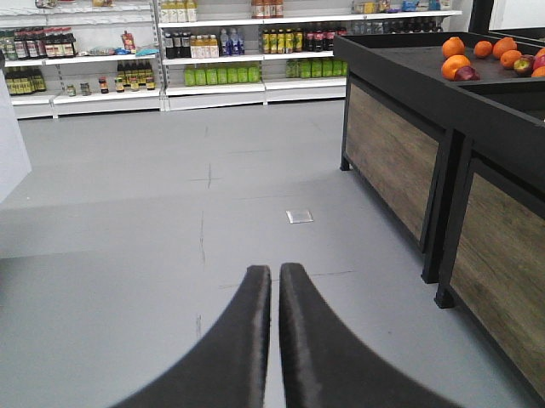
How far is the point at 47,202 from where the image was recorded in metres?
2.288

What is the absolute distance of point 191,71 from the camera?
154.53 inches

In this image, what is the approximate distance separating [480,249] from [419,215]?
40.9cm

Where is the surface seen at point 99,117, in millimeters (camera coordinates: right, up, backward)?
(-1505, 641, -3730)

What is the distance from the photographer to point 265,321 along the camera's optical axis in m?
0.088

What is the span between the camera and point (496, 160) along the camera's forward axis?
1079mm

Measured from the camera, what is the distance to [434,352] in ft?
4.221

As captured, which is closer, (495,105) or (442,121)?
(495,105)

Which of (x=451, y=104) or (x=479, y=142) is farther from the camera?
(x=451, y=104)

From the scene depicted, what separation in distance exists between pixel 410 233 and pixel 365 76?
70.5 cm

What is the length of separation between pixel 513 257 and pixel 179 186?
70.11 inches

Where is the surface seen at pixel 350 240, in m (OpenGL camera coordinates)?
(0.349, -0.223, -1.851)

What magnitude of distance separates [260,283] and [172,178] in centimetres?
249.4

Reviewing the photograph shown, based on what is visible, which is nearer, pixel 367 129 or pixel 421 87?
pixel 421 87

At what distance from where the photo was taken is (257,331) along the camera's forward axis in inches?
3.24

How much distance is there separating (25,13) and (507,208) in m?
4.171

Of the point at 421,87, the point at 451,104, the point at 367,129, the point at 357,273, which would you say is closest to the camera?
the point at 451,104

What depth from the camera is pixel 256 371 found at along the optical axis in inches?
2.69

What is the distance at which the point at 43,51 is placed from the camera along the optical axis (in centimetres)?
369.6

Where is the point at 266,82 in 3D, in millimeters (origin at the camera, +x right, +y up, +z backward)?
(-45, 1053, -4090)

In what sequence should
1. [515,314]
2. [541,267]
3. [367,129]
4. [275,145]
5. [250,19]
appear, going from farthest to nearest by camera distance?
1. [250,19]
2. [275,145]
3. [367,129]
4. [515,314]
5. [541,267]

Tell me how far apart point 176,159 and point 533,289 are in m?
2.241

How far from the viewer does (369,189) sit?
2.304 meters
